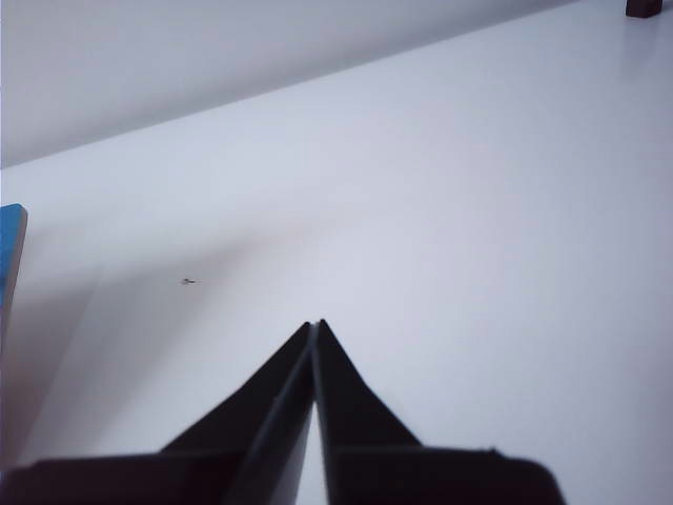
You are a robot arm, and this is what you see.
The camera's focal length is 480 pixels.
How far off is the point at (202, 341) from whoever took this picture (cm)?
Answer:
25.5 centimeters
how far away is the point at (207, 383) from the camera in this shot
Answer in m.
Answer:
0.232 meters
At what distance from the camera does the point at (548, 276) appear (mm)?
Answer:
236 millimeters
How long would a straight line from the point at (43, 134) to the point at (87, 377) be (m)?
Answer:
0.403 meters
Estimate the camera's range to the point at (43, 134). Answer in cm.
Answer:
54.1 centimeters
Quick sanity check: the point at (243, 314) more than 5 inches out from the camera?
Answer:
yep
